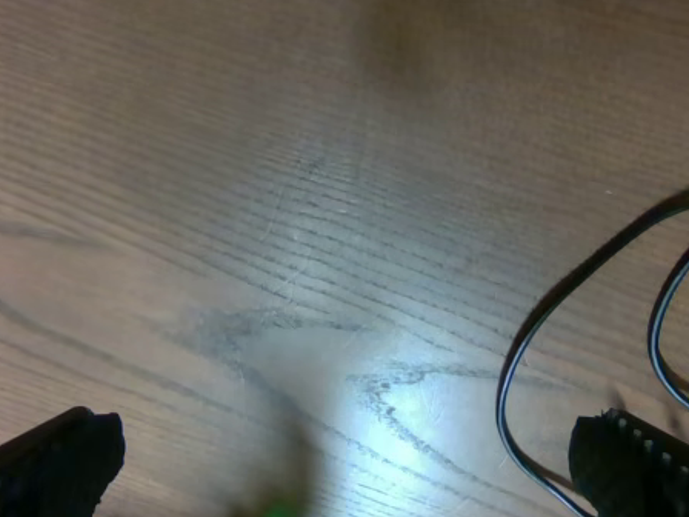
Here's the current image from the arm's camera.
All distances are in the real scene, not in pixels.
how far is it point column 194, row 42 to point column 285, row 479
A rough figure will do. 24 cm
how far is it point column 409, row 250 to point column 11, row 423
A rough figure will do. 28 cm
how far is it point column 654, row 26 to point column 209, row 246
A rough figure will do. 22 cm
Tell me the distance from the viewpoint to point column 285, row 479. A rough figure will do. 30 cm
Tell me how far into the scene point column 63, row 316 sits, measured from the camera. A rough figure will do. 29 cm
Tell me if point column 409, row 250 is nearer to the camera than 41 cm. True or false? True
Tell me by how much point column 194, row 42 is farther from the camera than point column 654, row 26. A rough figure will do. 3 cm
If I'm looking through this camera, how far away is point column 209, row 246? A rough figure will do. 26 cm
